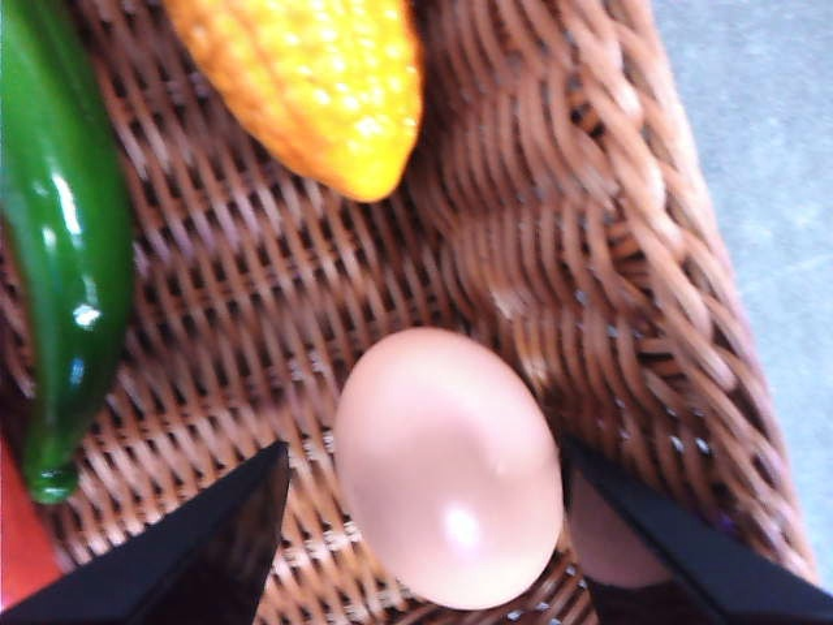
Which way the egg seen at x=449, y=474 moves to reach the yellow corn cob, left or right in the image: left.
Looking at the image, the egg is positioned relative to the yellow corn cob in this vertical direction: down.
The answer for where the yellow corn cob is vertically in the image relative to the green chili pepper is up.
For the egg to get to the green chili pepper, it must be dragged across the image to the left.
